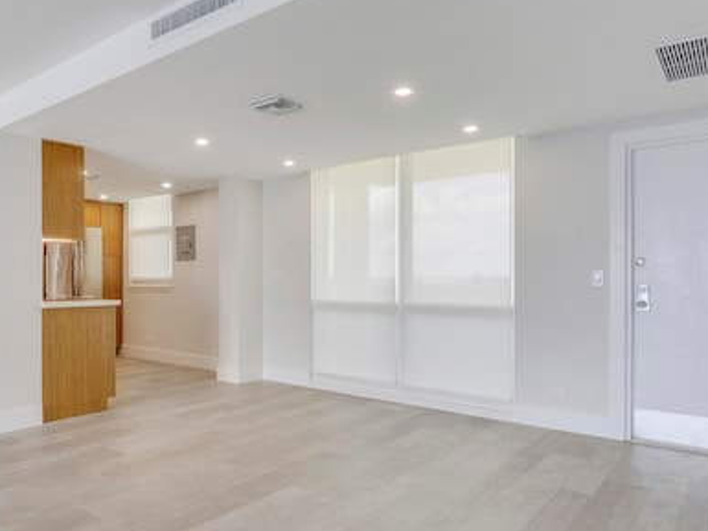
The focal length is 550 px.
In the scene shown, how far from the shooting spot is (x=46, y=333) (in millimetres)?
4261

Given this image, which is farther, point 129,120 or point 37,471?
point 129,120

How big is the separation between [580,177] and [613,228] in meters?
0.47

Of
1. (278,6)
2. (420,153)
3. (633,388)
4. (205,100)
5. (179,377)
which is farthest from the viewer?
(179,377)

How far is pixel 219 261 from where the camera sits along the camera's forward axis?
21.5ft

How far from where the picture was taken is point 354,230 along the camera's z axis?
5.85 m

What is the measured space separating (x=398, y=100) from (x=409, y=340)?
2556 mm

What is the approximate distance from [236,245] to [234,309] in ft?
2.45

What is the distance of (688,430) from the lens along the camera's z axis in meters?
4.23

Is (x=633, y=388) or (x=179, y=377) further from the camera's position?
(x=179, y=377)

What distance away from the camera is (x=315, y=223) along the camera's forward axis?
6114mm

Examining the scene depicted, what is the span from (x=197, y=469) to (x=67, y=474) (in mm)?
785

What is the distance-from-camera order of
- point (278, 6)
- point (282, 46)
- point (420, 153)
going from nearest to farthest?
point (278, 6) < point (282, 46) < point (420, 153)

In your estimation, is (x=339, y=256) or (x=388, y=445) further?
(x=339, y=256)

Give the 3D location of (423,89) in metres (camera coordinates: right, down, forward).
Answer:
(0.40, -1.07, 3.47)

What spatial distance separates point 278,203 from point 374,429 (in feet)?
9.87

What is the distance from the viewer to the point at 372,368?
18.6 feet

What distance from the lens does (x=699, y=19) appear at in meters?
2.72

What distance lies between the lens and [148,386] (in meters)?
5.80

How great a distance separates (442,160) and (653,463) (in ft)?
9.54

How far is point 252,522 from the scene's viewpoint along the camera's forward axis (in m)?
2.60

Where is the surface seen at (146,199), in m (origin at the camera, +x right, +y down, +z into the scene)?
(-3.13, -0.99, 7.87)

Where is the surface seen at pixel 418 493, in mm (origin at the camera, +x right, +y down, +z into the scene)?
(340, 1279, 3114)
